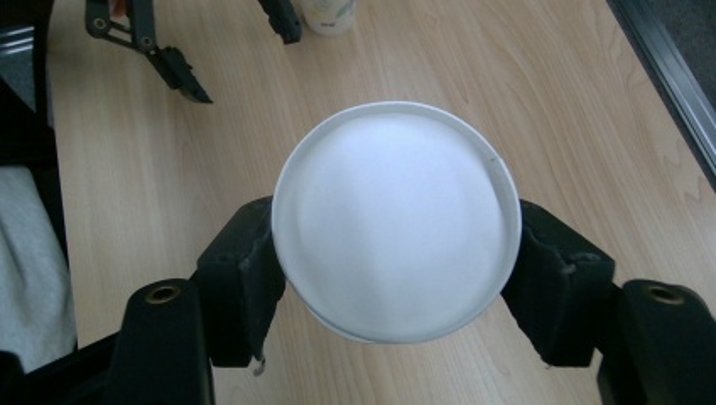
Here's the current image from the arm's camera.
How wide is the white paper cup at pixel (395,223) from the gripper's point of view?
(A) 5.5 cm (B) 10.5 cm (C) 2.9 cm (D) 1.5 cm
A
